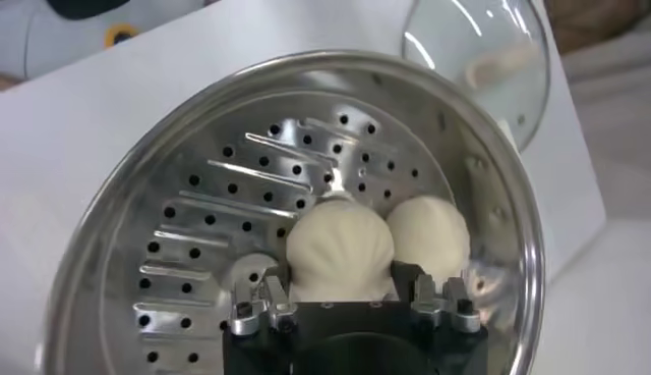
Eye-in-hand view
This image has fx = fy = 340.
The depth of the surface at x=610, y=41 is 103 cm.
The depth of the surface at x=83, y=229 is 13 cm.
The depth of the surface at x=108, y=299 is 19 cm.
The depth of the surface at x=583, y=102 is 113 cm.
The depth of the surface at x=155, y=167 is 20 cm.
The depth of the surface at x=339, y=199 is 26 cm.
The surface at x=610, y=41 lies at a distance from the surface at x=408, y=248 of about 122 cm.
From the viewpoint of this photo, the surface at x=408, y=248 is 27 cm away.
